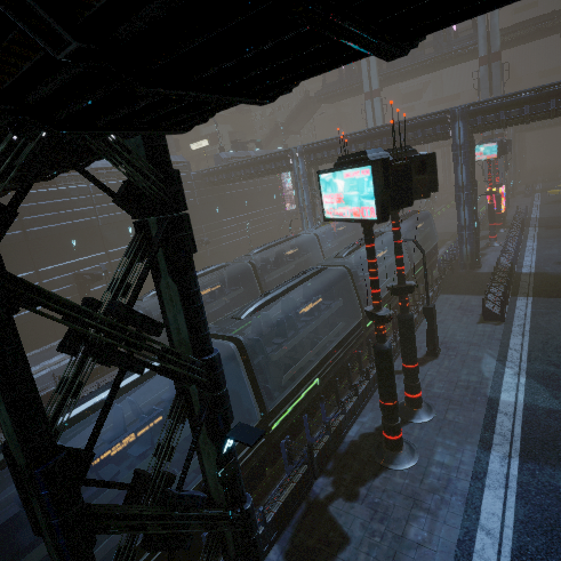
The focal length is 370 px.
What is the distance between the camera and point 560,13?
39.0 metres

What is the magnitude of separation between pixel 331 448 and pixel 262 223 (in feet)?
134

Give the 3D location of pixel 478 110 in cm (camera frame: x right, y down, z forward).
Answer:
(1352, -1177, 2526)

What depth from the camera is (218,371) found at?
20.0 feet

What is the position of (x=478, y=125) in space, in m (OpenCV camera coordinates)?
(13.72, -10.91, 25.69)

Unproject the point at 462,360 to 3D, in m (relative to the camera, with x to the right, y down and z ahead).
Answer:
(8.18, 3.57, 17.16)

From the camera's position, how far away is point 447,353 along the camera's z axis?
1792cm

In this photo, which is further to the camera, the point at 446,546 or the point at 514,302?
the point at 514,302

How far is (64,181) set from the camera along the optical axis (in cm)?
2962

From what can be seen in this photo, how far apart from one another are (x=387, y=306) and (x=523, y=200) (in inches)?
1909

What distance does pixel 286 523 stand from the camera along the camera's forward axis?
34.5 feet

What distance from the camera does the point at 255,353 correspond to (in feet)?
43.1

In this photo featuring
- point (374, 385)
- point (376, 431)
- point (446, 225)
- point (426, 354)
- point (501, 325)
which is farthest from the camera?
point (446, 225)

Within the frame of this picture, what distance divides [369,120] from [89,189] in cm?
3901

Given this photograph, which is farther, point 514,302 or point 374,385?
point 514,302

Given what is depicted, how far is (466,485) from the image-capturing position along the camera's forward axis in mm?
10967

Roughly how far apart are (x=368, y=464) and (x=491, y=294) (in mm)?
14782

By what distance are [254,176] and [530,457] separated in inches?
1300

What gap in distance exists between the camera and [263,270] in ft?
79.1

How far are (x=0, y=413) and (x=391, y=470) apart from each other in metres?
11.1

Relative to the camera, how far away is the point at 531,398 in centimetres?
1406

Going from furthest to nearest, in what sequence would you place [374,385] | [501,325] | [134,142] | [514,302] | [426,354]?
[514,302]
[501,325]
[426,354]
[374,385]
[134,142]

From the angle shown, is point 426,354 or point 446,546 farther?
point 426,354
